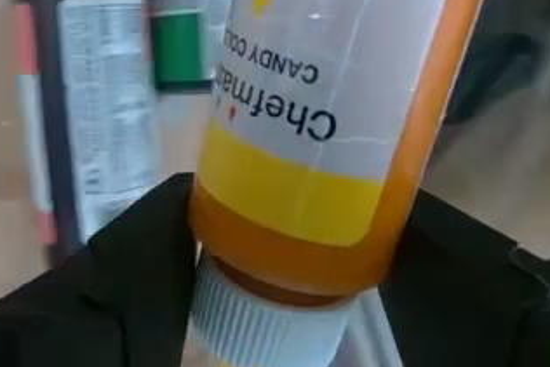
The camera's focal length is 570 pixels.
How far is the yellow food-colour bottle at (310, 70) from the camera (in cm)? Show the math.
Real span ~ 3.3 cm
Edges: (223, 42), (442, 114)
Span in the image = sqrt((442 - 223)**2 + (114 - 42)**2) = 231 px
Distance = focal length * real span / span in the image = 570 * 3.3 / 231 = 8.1 cm
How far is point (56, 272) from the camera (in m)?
0.07
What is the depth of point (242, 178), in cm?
8.1
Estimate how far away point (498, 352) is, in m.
0.06
